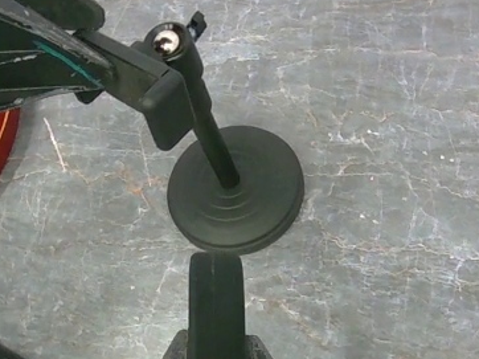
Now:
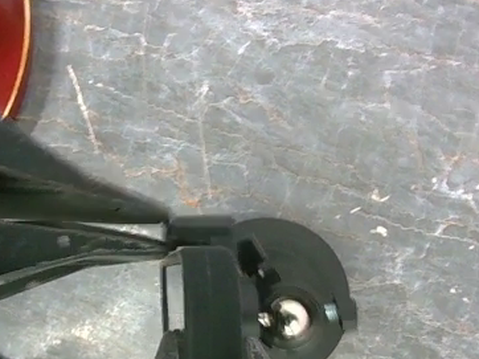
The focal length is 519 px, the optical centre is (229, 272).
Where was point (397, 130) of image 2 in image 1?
[293, 105]
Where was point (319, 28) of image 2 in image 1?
[223, 52]
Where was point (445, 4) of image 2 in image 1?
[316, 14]
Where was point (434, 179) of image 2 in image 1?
[329, 133]
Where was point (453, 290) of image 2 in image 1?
[362, 216]
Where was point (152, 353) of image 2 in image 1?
[110, 314]
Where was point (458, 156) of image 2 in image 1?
[346, 113]
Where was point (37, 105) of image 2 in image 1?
[22, 148]
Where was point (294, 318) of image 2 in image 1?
hidden
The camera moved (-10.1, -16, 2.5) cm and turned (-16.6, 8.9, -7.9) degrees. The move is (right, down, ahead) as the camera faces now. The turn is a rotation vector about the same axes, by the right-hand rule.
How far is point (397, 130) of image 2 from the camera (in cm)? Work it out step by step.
Match in image 1: (293, 105)
Lens distortion: small
With the camera's turn undone = (293, 105) rotated by (16.6, -8.9, 7.9) degrees = (252, -73)
Parallax in y = -73 - 130 = -203 px
Pixels from centre = -73 - 272 = -345 px
Depth = (focal length * move down - pixels from centre * move ahead) / parallax = (519 * (-16) - (-345) * 2.5) / (-203) = (-8304 - (-862.5)) / (-203) = -7441.5 / (-203) = 36.7 cm
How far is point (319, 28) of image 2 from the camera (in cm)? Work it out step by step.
Match in image 1: (223, 52)
Lens distortion: small
With the camera's turn undone = (223, 52) rotated by (16.6, -8.9, 7.9) degrees = (181, -165)
Parallax in y = -165 - 28 = -193 px
Pixels from centre = -165 - 272 = -437 px
Depth = (focal length * move down - pixels from centre * move ahead) / parallax = (519 * (-16) - (-437) * 2.5) / (-193) = (-8304 - (-1092.5)) / (-193) = -7211.5 / (-193) = 37.4 cm
